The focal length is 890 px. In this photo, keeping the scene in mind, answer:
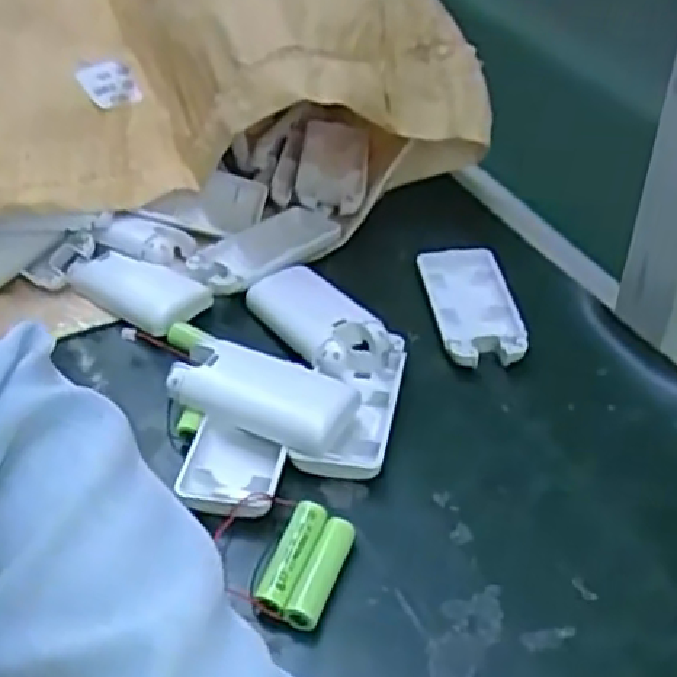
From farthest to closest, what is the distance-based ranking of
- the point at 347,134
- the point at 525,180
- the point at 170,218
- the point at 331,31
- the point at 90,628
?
the point at 525,180, the point at 347,134, the point at 170,218, the point at 331,31, the point at 90,628

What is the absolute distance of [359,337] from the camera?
0.466 metres

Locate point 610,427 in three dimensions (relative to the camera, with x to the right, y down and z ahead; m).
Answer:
(0.135, 0.044, 0.443)

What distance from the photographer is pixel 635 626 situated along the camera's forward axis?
36.1 cm

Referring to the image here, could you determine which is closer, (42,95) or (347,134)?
(42,95)

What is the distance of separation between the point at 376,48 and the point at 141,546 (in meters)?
0.342

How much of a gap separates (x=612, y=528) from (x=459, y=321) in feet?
0.473

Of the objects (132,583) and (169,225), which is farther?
(169,225)

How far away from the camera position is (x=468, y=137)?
0.534m

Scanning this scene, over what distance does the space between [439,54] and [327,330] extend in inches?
7.41

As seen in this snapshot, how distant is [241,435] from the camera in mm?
428

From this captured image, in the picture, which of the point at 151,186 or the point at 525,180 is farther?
the point at 525,180

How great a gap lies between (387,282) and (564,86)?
22.5 centimetres

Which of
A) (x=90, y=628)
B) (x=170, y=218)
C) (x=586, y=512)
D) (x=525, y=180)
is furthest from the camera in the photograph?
(x=525, y=180)

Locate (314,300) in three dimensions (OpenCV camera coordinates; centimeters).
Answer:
(-1.3, -2.2, 49.6)

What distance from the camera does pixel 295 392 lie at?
43.6cm

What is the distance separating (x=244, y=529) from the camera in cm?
40.2

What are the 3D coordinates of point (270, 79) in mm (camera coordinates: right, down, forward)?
(-37, -141, 479)

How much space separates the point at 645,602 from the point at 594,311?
0.596 ft

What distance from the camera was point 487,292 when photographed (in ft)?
1.691

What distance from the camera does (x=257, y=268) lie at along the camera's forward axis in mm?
519

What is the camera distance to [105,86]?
21.44 inches

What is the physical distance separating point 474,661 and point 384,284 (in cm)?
24.3
